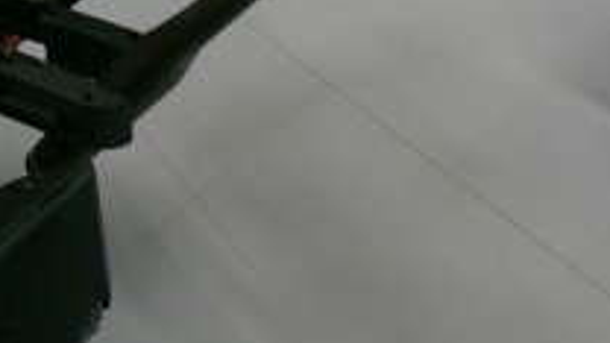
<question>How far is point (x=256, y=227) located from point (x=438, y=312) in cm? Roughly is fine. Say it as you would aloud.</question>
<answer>ten centimetres</answer>
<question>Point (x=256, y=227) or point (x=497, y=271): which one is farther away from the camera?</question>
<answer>point (x=256, y=227)</answer>
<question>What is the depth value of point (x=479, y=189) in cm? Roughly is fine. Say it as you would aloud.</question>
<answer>twenty-seven centimetres</answer>
